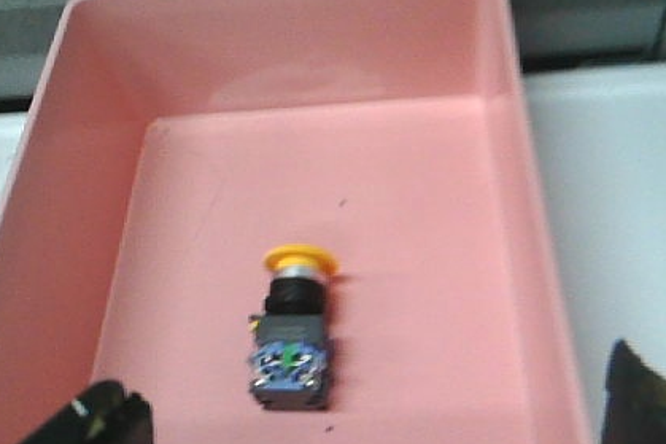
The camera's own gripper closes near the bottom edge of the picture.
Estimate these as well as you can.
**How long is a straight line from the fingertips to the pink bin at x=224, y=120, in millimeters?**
Distance is 407 millimeters.

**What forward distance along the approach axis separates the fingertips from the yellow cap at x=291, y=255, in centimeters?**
26.8 centimeters ahead.

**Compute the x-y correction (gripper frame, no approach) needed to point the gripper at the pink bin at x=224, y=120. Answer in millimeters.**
Move the gripper 90 millimeters left and 47 millimeters down.

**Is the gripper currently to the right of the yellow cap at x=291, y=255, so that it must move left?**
Yep.

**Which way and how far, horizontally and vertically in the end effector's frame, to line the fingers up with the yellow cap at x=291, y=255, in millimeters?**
Shift 38 millimeters left and 87 millimeters down.

